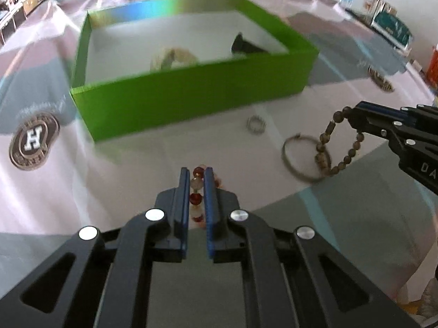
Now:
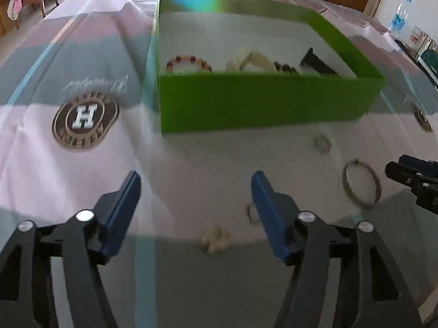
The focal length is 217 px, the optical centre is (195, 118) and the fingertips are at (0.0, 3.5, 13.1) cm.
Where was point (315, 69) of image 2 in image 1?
[244, 53]
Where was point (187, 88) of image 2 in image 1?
[107, 97]
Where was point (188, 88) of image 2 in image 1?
[108, 97]
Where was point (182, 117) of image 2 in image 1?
[109, 124]
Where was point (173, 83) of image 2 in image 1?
[91, 95]
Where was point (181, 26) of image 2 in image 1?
[109, 40]
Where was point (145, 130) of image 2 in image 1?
[81, 141]
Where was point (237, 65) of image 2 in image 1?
[158, 64]
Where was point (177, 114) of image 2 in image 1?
[104, 122]
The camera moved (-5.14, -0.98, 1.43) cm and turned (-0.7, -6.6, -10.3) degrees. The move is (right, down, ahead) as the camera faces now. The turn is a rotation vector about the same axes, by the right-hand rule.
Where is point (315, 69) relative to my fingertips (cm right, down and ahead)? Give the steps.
Same point in image 1: (244, 53)
Lens distortion: too large to triangulate
Depth by eye ≈ 28.3 cm
Right of the camera ≈ 17.9 cm
Down from the camera ≈ -7.3 cm
Offset = (right, down, depth) - fingertips = (17.9, -7.3, 28.3) - (0.0, 3.5, 13.1) = (17.9, -10.8, 15.2) cm
Would the fingertips close on that exact spot? no
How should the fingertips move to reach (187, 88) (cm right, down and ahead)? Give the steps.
Same point in image 1: (107, 97)
Lens distortion: too large to triangulate
Depth by eye ≈ 16.5 cm
Right of the camera = (x - centre x) × depth / focal length = (187 - 195) × 16.5 / 217 = -0.6 cm
Down from the camera = (y - centre y) × depth / focal length = (88 - 118) × 16.5 / 217 = -2.3 cm
Offset = (right, down, depth) - fingertips = (-0.6, -2.3, 16.5) - (0.0, 3.5, 13.1) = (-0.6, -5.8, 3.4) cm
Would the fingertips close on that exact spot? no
